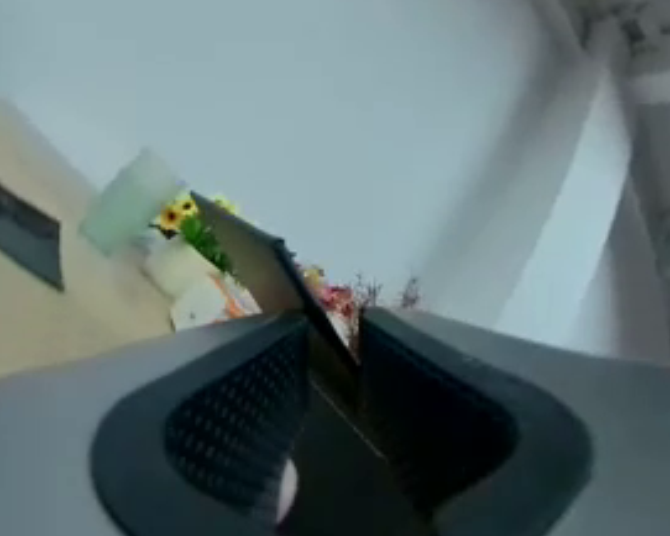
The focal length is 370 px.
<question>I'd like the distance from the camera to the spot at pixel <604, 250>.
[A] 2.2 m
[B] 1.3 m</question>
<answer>[A]</answer>
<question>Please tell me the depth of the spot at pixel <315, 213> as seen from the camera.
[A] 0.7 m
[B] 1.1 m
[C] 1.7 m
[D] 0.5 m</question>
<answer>[B]</answer>
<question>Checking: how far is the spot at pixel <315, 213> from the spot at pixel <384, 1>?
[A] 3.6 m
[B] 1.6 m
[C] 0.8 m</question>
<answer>[C]</answer>
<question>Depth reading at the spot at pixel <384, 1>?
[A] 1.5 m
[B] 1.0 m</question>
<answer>[B]</answer>
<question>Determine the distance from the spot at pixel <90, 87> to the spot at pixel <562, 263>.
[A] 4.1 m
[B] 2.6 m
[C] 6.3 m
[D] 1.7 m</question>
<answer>[D]</answer>
